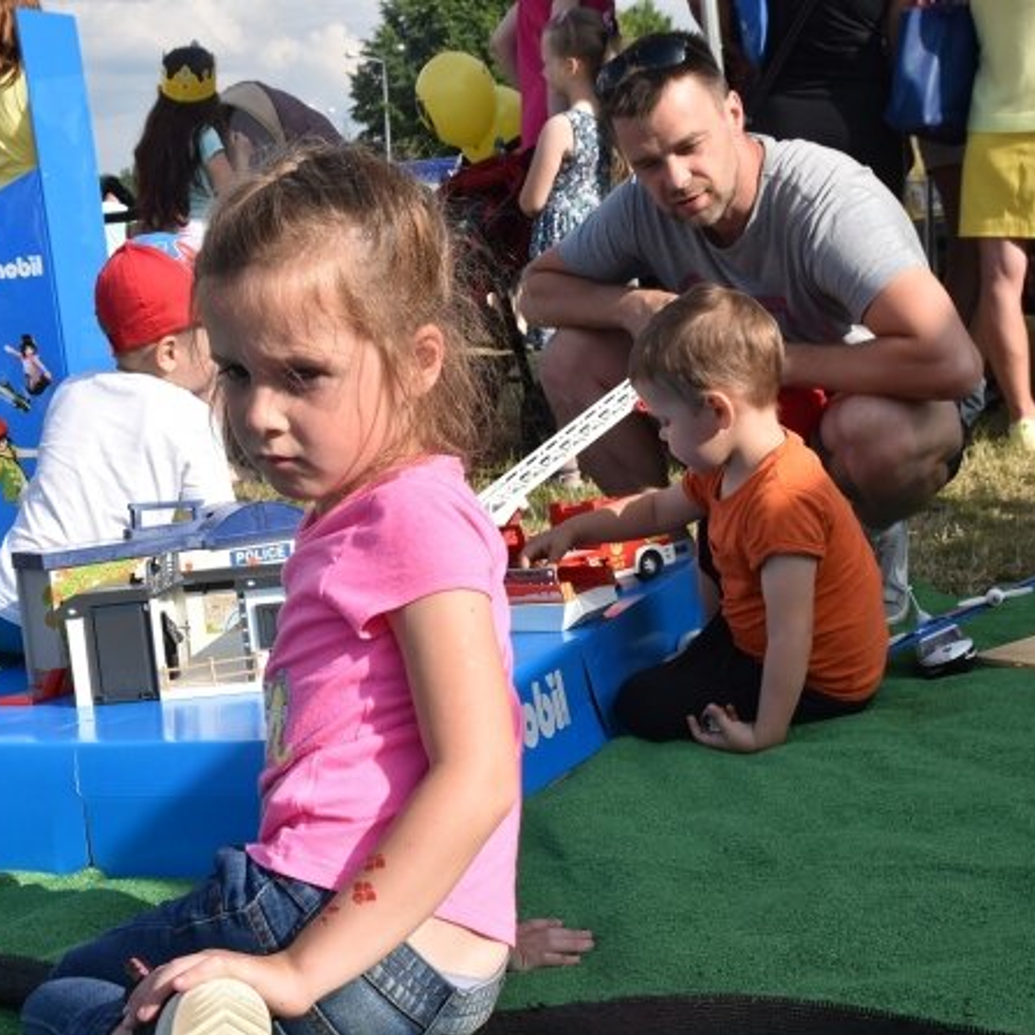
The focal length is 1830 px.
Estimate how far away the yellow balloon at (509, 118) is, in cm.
950.8
